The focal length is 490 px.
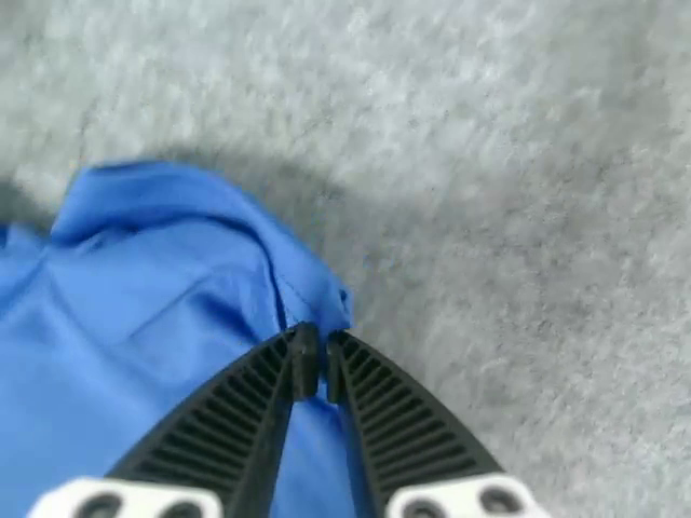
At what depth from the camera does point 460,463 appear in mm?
84

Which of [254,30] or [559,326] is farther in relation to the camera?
[559,326]

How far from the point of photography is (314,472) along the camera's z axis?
18.1 cm

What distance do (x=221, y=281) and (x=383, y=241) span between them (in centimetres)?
5.7

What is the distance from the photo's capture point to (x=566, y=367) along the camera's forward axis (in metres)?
0.194

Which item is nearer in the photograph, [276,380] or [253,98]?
[276,380]

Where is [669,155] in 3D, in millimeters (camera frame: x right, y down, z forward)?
(114, -38, 177)

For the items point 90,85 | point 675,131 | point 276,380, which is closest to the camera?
point 276,380

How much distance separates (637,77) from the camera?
16.9 cm

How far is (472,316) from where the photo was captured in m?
0.184

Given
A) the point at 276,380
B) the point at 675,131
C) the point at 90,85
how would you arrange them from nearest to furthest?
the point at 276,380
the point at 90,85
the point at 675,131

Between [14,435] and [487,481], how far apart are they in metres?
0.169

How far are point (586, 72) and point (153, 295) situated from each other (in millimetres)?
163

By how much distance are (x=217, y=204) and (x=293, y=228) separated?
0.029 metres

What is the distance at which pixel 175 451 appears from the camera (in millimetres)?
83

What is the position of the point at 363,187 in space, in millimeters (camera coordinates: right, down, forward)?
(2, -25, 168)

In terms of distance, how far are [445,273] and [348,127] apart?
63 millimetres

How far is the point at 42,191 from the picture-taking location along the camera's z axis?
15.7cm

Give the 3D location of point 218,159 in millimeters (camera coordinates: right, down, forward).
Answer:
(-45, -33, 161)

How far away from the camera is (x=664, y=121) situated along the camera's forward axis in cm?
17.4

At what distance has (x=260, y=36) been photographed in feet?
0.503

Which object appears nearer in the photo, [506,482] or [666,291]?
[506,482]
